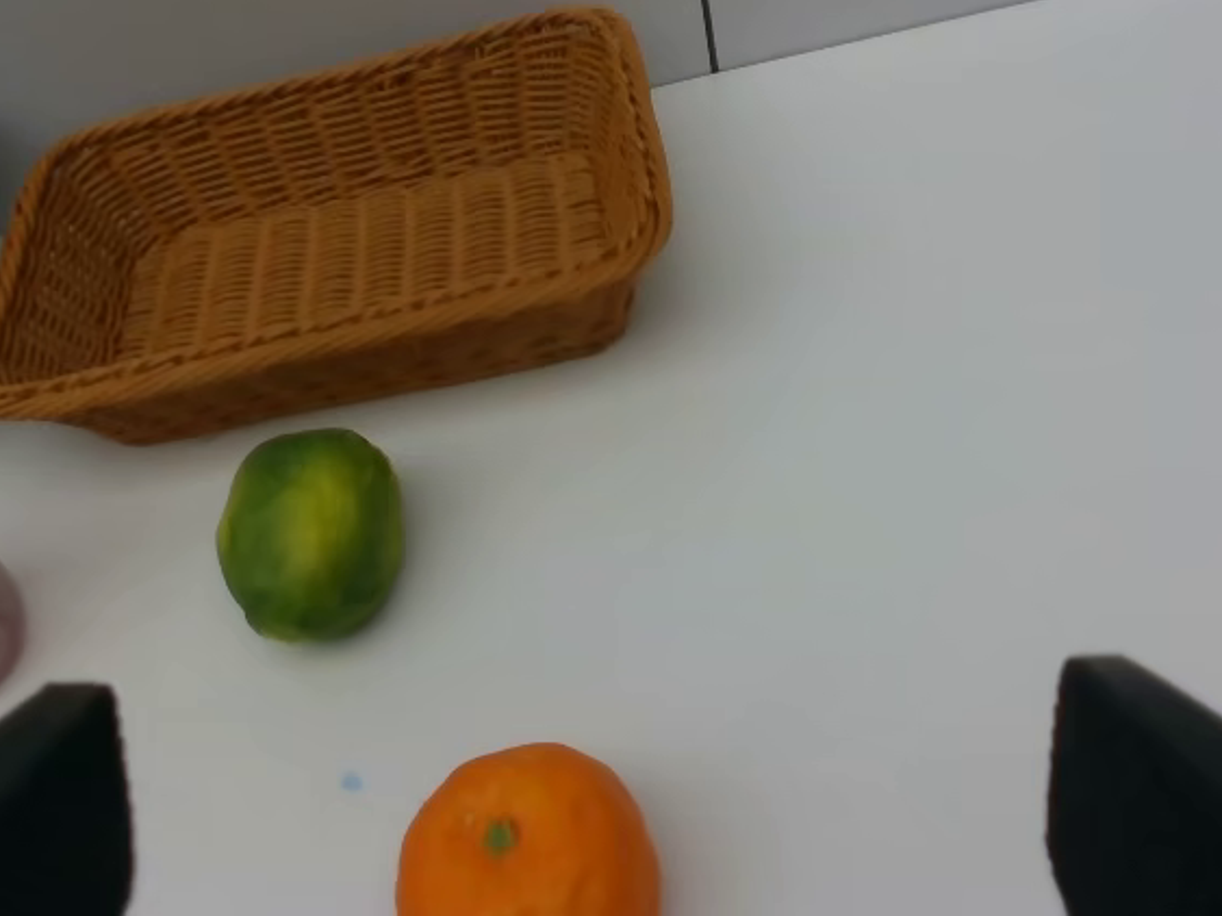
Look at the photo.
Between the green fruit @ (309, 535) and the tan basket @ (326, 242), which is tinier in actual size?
the green fruit
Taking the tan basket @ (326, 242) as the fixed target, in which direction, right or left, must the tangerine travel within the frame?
left
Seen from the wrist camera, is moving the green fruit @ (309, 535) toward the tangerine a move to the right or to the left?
right
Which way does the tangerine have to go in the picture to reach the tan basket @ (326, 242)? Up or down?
up
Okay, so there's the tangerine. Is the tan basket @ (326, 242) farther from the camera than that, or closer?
farther
